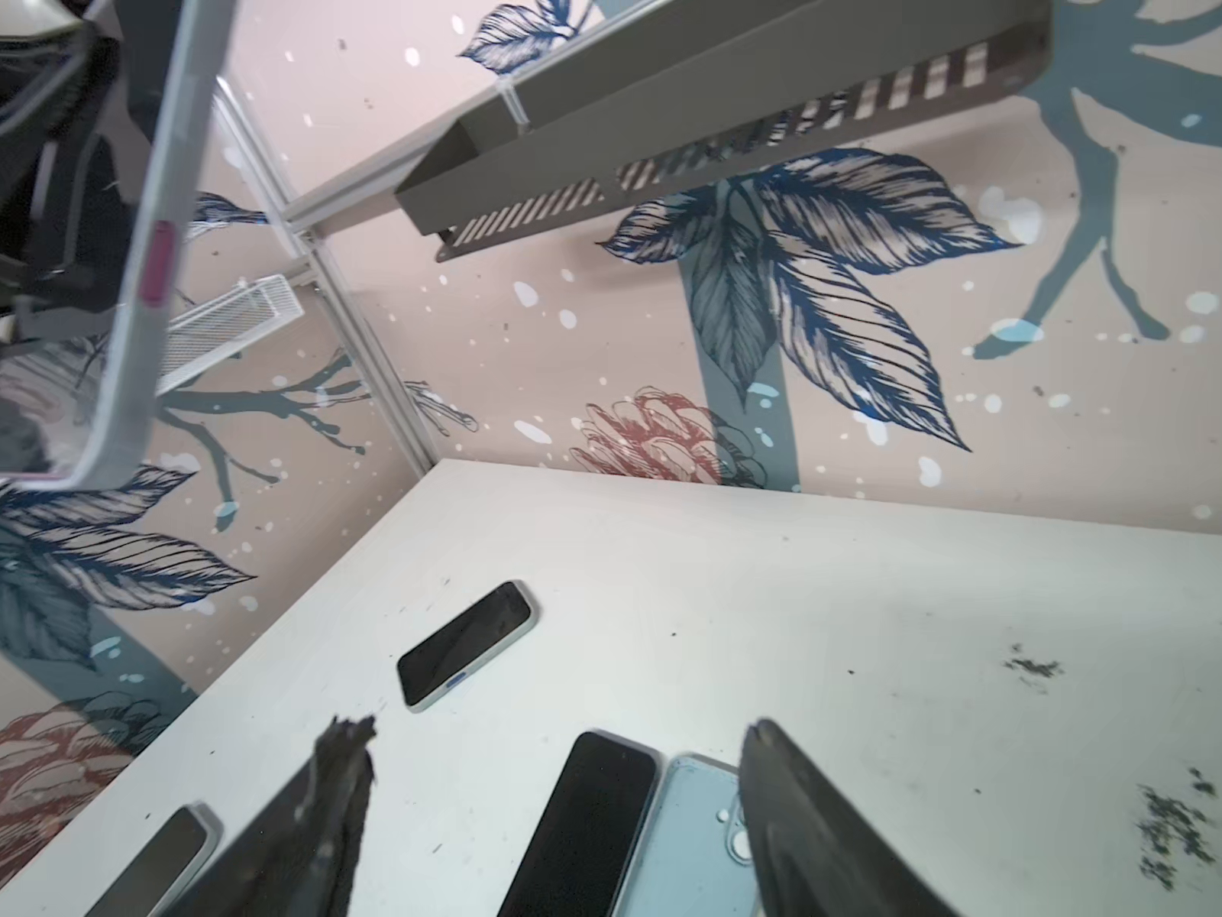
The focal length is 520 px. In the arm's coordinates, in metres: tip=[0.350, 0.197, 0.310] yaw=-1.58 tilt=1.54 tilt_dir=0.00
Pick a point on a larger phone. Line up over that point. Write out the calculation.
Larger phone: pixel (572, 867)
Spot straight below the gripper: below the image
Error right in the image ≈ -0.087 m
Error up in the image ≈ 0.116 m
Image right, in the arm's axes = (cos(yaw), sin(yaw)) = (cos(-1.58), sin(-1.58)) = (-0.009, -1.000)
Image up, in the arm's axes = (-sin(yaw), cos(yaw)) = (1.000, -0.009)
Move = error right × image right + error up × image up = -0.087 × (-0.009, -1.000) + 0.116 × (1.000, -0.009) = (0.117, 0.086) m
Goal = tip + move = (0.350, 0.197) + (0.117, 0.086) = (0.467, 0.283) m
Distance to move = √(0.117² + 0.086²) = 0.145 m
Lined up to begin with (within 0.02 m)? 0.145 ≥ 0.02, so no
